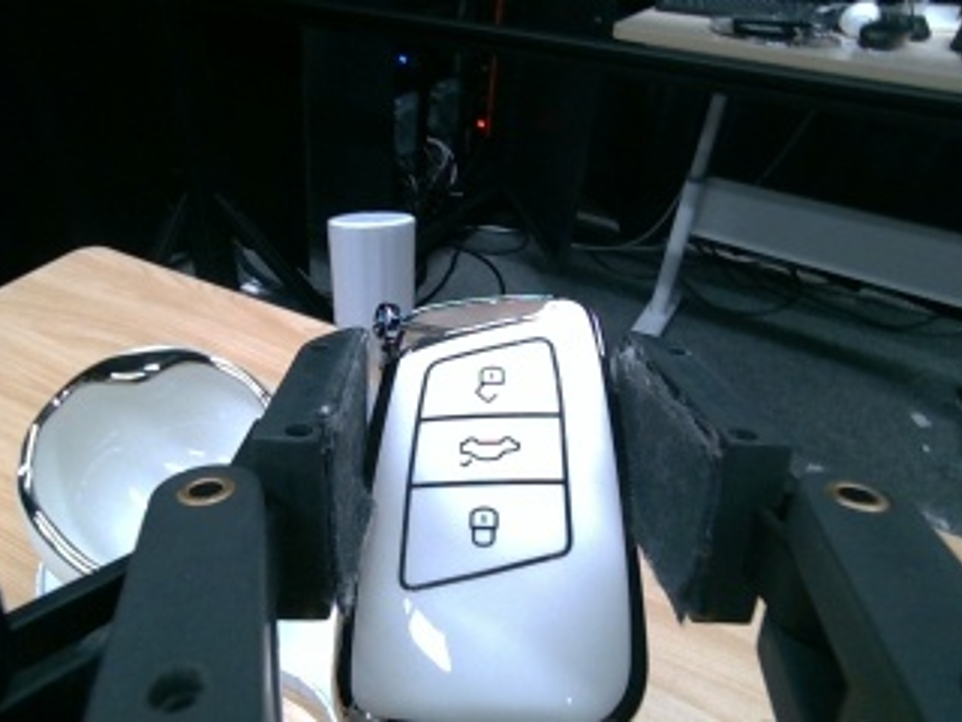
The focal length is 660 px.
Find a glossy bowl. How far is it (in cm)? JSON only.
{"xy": [154, 413], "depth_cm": 35.4}
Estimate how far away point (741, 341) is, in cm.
165.6
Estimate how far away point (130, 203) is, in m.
1.34
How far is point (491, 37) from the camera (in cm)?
100.3
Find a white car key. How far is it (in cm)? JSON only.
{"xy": [494, 627], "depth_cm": 7.6}
